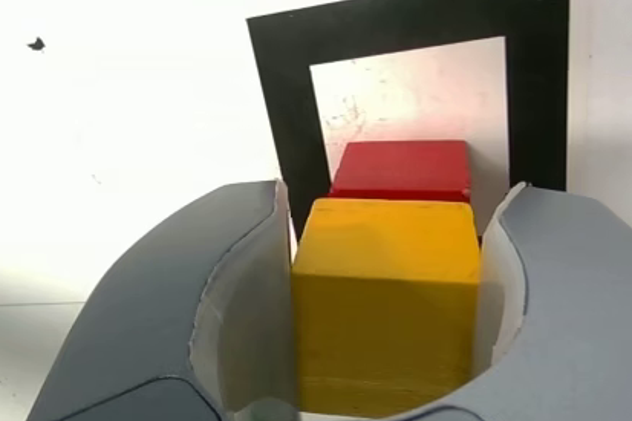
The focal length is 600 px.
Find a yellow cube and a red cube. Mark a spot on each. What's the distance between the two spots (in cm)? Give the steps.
Yellow cube: at (410, 355), depth ≈ 12.2 cm
Red cube: at (407, 169), depth ≈ 18.2 cm
Offset across the image ≈ 4.7 cm
Depth offset = 18.2 − 12.2 = 6.0 cm
Straight-line distance = √(offset across the image² + depth offset²) = √(4.7² + 6.0²) = 7.6 cm
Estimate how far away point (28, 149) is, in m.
0.241
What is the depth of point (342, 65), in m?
0.196
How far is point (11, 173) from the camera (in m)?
0.249
